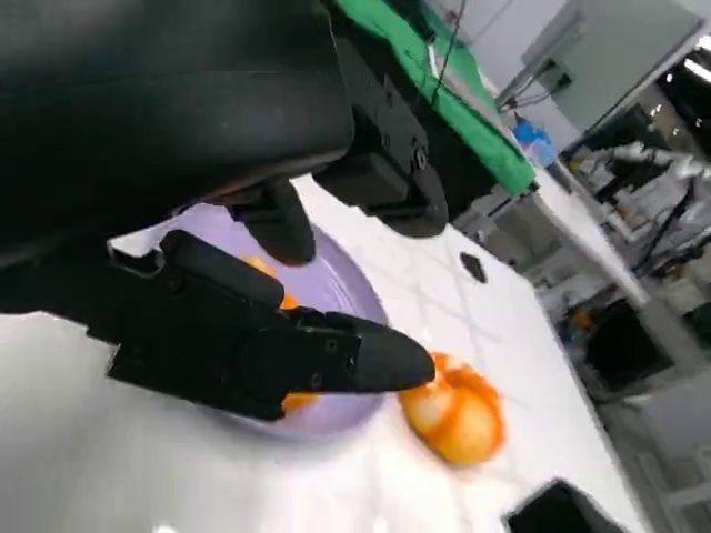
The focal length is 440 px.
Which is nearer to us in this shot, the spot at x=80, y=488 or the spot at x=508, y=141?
spot at x=80, y=488
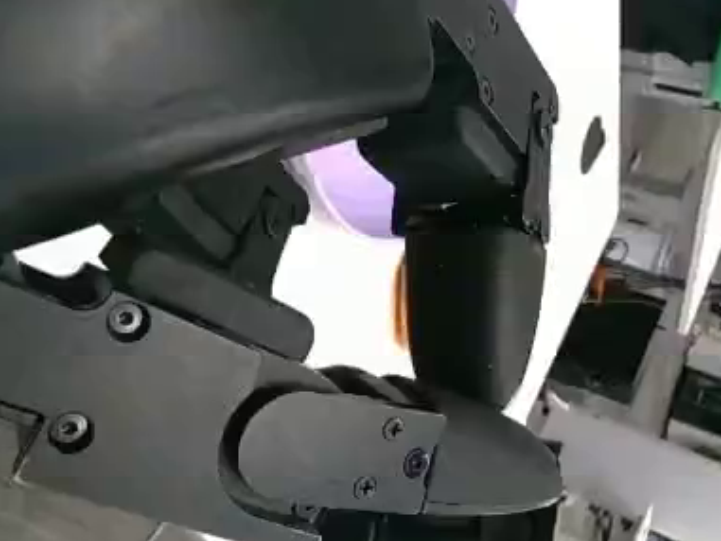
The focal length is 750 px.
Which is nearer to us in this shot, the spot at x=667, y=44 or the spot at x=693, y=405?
spot at x=667, y=44
